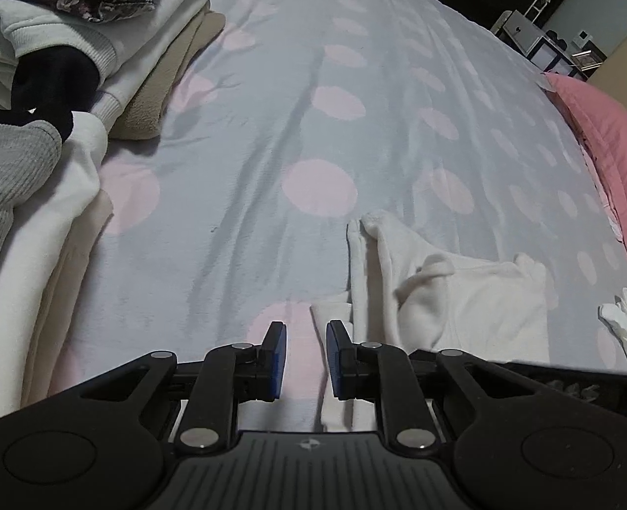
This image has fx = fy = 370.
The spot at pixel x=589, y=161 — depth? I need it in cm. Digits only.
84.6
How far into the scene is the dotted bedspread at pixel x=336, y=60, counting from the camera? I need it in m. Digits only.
0.484
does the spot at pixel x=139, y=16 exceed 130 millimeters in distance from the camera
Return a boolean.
True
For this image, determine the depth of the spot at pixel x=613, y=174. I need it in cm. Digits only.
75.7
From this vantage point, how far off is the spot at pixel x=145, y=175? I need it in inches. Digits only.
10.4
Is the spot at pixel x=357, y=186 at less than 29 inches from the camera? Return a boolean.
True
